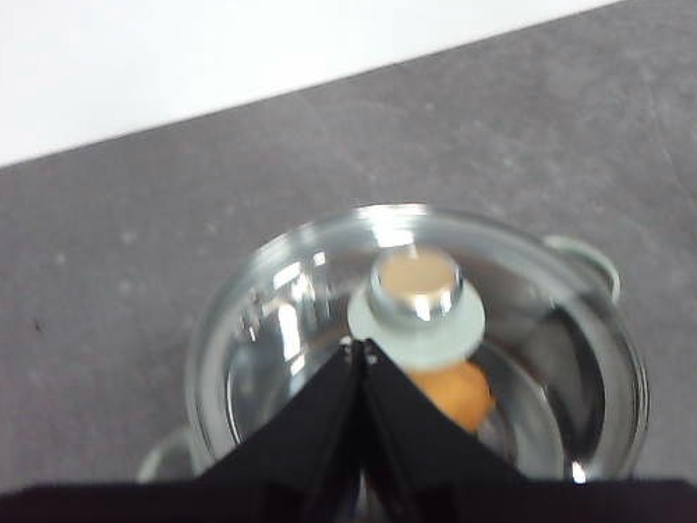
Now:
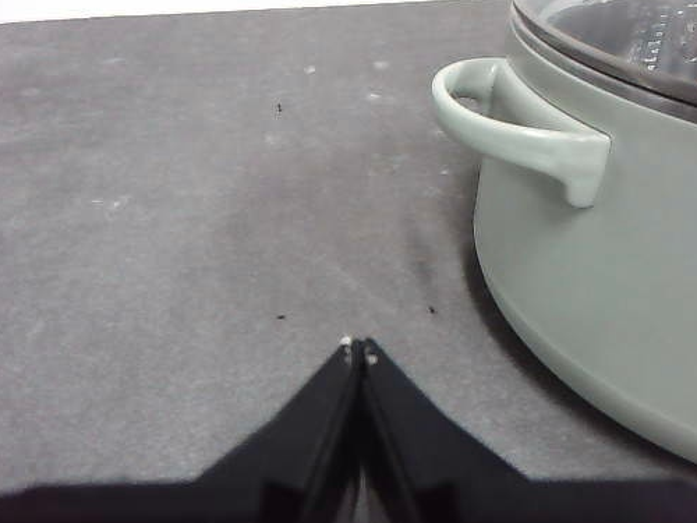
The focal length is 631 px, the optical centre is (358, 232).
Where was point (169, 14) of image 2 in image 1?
out of view
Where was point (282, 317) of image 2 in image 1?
out of view
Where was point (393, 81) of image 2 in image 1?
[143, 262]
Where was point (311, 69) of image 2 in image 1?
[62, 260]
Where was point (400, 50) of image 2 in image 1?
[146, 213]
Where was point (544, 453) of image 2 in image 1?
out of view
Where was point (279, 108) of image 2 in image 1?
[38, 329]
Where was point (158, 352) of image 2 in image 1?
out of view
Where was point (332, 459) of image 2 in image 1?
on the gripper
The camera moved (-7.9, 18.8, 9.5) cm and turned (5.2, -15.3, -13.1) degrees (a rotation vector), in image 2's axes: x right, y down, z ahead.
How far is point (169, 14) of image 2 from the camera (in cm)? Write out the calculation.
Same point in image 1: out of view, so can't triangulate
Depth ≈ 72.6 cm
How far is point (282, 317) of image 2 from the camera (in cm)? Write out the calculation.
Same point in image 1: out of view, so can't triangulate
Depth ≈ 30.5 cm
